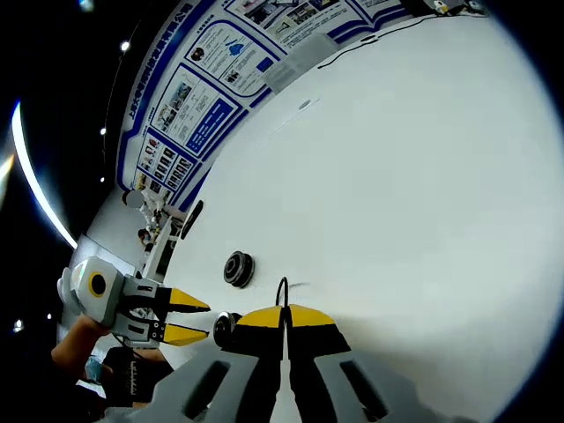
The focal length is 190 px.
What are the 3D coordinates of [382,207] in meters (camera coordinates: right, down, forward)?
(0.075, -0.008, 0.131)

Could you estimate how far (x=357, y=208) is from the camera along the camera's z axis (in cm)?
14.9

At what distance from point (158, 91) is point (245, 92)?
122.4 centimetres

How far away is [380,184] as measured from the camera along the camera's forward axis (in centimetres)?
14.2

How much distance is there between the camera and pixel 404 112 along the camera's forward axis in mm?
154

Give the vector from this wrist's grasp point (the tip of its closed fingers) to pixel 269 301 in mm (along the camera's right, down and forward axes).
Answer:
(-19, 18, 40)

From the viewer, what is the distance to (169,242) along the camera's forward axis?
180.5cm

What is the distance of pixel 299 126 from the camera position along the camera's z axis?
349mm

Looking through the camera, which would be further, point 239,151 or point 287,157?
point 239,151

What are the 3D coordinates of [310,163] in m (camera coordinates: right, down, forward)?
(0.034, -0.073, 0.241)

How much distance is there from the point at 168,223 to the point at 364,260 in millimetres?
2176

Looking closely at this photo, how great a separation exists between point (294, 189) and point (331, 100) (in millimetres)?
223

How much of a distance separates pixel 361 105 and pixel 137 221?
4.516 metres

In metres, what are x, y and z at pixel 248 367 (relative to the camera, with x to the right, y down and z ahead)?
(-0.013, 0.050, 0.047)

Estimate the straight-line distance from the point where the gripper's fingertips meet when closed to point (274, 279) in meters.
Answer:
0.054

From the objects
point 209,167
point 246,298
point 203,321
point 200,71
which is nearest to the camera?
point 246,298

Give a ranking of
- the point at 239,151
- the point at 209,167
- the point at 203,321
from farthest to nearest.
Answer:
the point at 209,167
the point at 239,151
the point at 203,321

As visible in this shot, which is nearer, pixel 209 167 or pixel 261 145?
pixel 261 145

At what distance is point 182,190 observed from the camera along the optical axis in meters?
3.024

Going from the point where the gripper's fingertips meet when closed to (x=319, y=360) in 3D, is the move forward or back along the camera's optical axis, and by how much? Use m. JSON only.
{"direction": "back", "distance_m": 0.073}

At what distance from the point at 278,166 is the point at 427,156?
9.33 inches

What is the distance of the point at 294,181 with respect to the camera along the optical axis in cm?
24.5

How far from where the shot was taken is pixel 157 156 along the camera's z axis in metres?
2.412

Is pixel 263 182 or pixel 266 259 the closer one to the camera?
pixel 266 259

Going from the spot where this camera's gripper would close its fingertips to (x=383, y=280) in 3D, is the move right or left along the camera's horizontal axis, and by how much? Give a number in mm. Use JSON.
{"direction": "right", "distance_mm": 59}

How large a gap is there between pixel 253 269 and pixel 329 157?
16.2cm

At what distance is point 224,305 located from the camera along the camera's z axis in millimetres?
216
